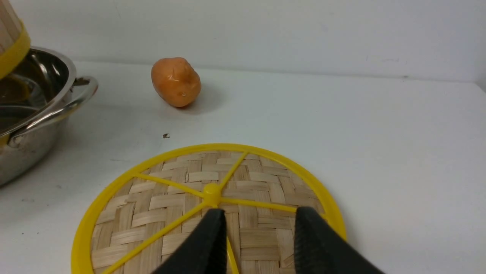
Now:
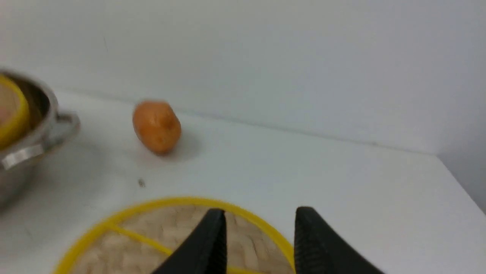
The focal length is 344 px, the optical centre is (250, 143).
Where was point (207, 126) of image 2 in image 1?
[226, 78]
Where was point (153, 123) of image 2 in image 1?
[172, 78]
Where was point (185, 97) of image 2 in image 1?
[201, 51]
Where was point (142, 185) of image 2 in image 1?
[165, 136]
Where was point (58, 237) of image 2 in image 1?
[89, 190]
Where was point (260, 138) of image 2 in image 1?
[281, 84]
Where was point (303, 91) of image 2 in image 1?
[323, 28]
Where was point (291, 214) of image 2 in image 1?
[319, 153]
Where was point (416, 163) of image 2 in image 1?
[452, 94]
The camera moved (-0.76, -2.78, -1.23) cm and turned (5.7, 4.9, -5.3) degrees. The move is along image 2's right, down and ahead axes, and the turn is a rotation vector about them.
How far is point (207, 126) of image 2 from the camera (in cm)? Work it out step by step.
Same point in image 1: (226, 78)
Lens distortion: small
With the camera's turn undone = (226, 78) rotated by (-5.7, -4.9, 5.3) degrees = (201, 109)
Disparity in y = 109 - 126 = -17 px
Pixels from centre = 109 - 143 = -34 px
Depth = (focal length · move down - pixels from centre · move ahead) / disparity = (344 · (-2.78) - (-34) · (-1.23)) / (-17) = (-956.32 - 41.82) / (-17) = -998.14 / (-17) = 58.7 cm
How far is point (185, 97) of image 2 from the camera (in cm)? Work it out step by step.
Same point in image 1: (201, 51)
Lens distortion: small
With the camera's turn undone = (201, 51) rotated by (-5.7, -4.9, 5.3) degrees = (179, 80)
Disparity in y = 80 - 97 = -17 px
Pixels from centre = 80 - 143 = -63 px
Depth = (focal length · move down - pixels from centre · move ahead) / disparity = (344 · (-2.78) - (-63) · (-1.23)) / (-17) = (-956.32 - 77.49) / (-17) = -1033.81 / (-17) = 60.8 cm
